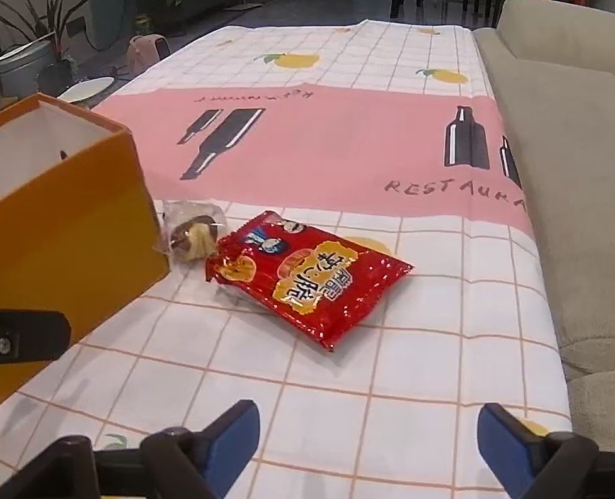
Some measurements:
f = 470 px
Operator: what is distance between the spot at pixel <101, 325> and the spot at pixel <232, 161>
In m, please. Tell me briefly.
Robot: About 0.224 m, straight-line.
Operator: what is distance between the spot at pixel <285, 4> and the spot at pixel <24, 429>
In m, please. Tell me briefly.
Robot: About 3.923 m, straight-line.
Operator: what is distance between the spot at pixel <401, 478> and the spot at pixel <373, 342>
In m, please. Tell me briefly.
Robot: About 0.087 m, straight-line.
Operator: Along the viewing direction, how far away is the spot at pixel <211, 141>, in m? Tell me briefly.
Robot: Roughly 0.508 m.
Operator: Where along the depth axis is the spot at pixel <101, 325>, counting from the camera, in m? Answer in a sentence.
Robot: It's roughly 0.302 m from the lens.
